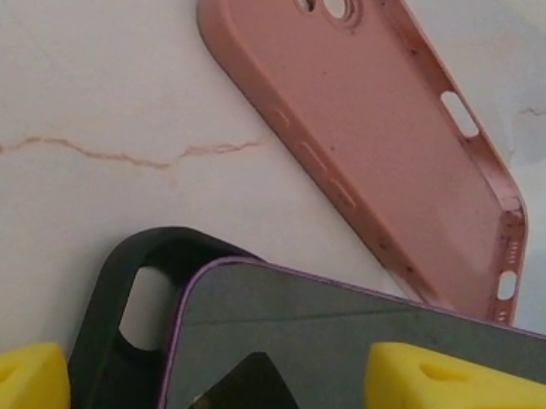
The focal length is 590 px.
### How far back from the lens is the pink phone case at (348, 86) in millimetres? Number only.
179

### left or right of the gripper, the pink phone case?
right

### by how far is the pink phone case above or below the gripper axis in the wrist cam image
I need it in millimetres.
up 13

